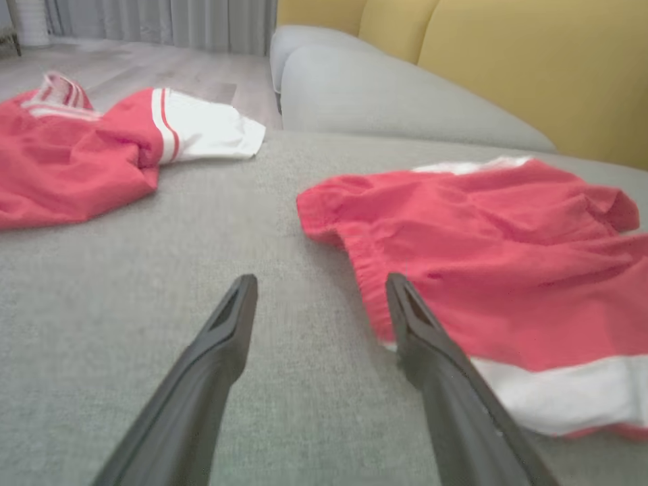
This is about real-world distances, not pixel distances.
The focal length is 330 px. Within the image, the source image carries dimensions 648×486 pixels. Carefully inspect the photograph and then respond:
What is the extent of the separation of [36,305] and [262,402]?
125mm

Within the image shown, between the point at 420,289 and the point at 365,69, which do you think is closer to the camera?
the point at 420,289

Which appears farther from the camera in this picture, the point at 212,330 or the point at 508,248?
the point at 508,248

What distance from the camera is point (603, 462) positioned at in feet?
0.471

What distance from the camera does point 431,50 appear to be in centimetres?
144.2

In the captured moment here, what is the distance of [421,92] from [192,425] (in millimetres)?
884

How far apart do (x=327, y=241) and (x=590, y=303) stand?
0.526ft

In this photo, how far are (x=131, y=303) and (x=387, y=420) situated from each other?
0.454 feet

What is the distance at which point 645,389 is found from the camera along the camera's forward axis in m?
0.168

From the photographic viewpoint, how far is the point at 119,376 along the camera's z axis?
0.138m

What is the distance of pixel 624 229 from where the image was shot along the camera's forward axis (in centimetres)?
26.8

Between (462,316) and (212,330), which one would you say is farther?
(462,316)

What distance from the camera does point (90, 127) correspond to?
26.7 centimetres

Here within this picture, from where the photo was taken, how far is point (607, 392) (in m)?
0.151

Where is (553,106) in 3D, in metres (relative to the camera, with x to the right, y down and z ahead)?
(0.559, -0.331, 0.806)

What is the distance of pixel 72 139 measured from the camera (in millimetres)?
255

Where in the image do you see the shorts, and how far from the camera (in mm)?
(529,269), 179 mm

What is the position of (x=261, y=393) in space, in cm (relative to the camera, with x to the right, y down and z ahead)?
(-2.8, 6.7, 14.3)
